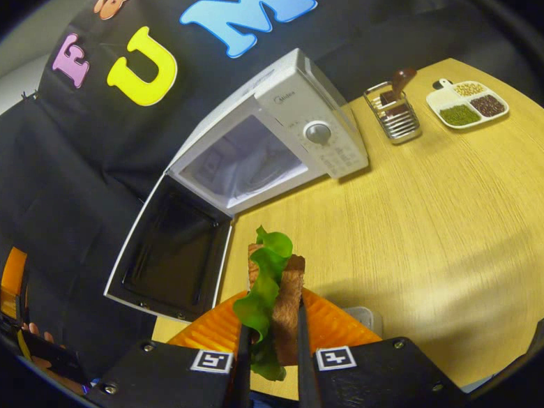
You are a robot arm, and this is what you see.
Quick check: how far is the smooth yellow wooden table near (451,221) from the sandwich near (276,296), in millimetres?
around 259mm
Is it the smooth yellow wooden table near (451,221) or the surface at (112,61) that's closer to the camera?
the smooth yellow wooden table near (451,221)
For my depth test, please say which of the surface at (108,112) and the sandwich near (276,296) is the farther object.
the surface at (108,112)
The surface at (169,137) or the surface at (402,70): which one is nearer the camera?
the surface at (402,70)
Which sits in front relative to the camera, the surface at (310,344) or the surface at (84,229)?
the surface at (310,344)
